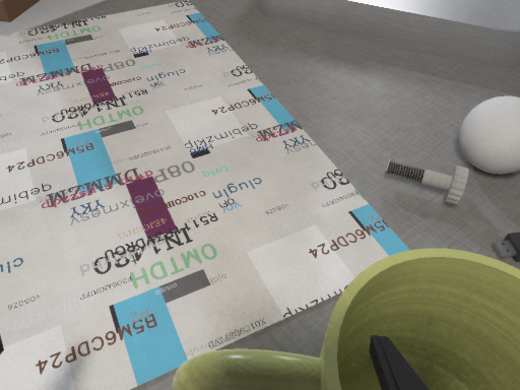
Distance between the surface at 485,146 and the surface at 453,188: 29 millimeters
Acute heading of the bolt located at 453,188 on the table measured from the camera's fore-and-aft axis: 68°
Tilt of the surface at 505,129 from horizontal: 48°
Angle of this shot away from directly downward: 43°
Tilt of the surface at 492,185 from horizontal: 0°
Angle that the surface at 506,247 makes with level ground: 3°
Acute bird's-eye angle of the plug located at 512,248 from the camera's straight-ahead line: 80°
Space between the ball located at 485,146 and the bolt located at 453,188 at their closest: 10 millimeters
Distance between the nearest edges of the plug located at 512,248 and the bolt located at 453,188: 24 millimeters
